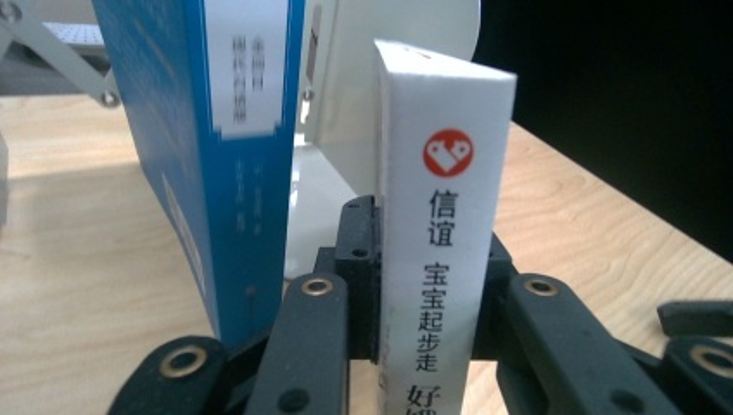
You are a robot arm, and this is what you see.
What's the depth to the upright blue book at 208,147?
4.1 inches

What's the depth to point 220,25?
3.4 inches

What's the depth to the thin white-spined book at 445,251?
2.7 inches

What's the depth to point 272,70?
3.9 inches

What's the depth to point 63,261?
7.7 inches

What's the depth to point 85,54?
59.5 inches

